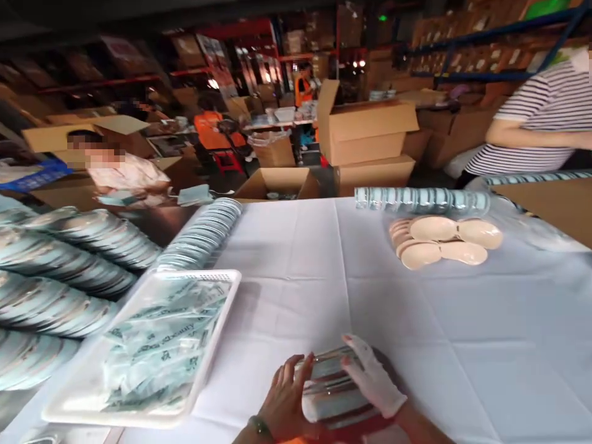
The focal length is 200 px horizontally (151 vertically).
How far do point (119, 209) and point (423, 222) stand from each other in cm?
196.7

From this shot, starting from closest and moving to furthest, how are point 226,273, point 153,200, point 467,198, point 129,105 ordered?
point 226,273
point 467,198
point 153,200
point 129,105

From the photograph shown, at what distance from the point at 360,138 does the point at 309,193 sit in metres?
0.687

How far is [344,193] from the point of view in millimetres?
2069

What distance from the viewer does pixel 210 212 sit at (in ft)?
3.247

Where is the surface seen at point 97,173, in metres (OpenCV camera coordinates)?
(-1.412, -0.462, 1.500)

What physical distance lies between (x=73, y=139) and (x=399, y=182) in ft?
7.845

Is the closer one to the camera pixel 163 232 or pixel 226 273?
pixel 226 273

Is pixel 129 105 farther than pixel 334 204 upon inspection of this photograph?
Yes

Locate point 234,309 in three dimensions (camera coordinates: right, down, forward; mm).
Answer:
(-197, 378, 647)

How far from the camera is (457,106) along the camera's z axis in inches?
98.16

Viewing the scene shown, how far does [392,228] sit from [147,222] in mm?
1954

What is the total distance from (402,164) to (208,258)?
1.818 metres

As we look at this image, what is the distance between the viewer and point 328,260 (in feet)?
2.454

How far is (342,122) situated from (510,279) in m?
1.526

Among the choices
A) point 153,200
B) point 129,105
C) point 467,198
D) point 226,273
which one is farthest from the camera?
point 129,105

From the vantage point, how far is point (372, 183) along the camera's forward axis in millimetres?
1883

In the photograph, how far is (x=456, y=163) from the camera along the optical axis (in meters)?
2.089

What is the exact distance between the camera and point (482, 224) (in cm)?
60.6

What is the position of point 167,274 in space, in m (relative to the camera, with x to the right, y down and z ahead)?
(-0.442, 0.239, 0.706)

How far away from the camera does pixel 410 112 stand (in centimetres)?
136.5

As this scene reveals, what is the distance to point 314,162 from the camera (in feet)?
10.718

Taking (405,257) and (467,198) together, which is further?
(467,198)
